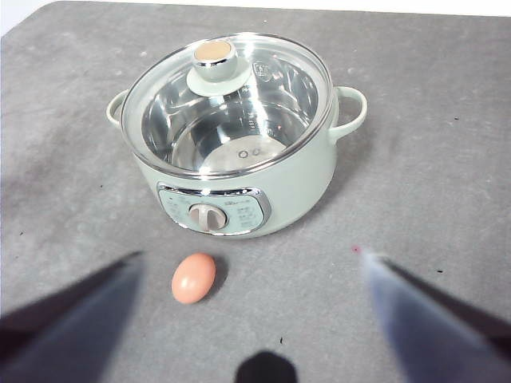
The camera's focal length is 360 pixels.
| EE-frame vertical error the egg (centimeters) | down: 15.5 |
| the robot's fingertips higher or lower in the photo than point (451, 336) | higher |
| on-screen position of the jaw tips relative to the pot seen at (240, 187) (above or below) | below |
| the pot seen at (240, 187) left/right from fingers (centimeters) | left: 2.0 |
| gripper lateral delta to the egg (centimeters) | left: 7.3 |
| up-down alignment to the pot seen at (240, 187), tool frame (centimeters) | down: 5.0 |
